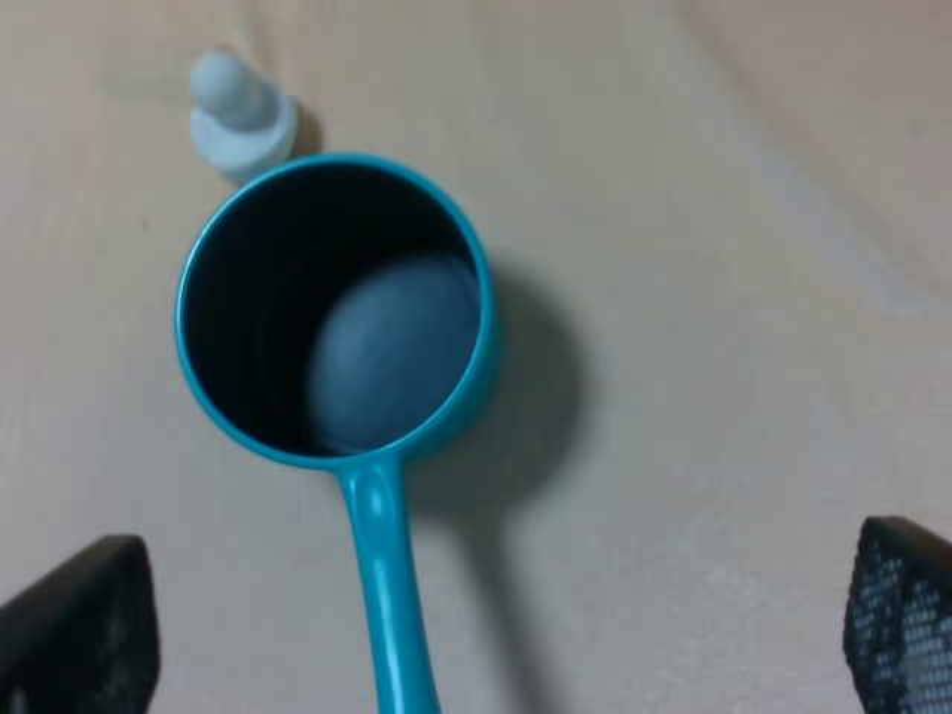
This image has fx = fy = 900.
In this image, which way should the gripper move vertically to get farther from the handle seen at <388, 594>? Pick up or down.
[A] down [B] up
[B]
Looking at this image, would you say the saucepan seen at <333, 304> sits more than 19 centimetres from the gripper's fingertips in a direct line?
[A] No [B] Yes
[B]
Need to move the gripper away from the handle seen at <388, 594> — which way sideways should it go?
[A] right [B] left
[A]
